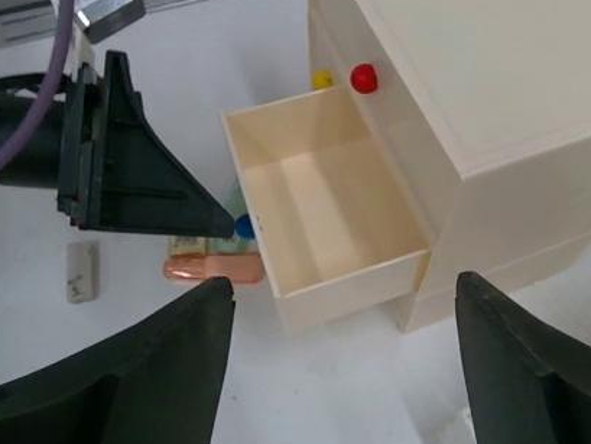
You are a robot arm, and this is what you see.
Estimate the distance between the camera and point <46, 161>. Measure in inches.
The scene depth at point <46, 161> is 13 inches.
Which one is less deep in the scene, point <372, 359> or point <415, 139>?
Out of point <372, 359> and point <415, 139>, closest to the camera is point <415, 139>.
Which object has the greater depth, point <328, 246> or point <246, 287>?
Of point <328, 246> and point <246, 287>, the one with the larger depth is point <246, 287>.
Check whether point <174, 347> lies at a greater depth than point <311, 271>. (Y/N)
N.
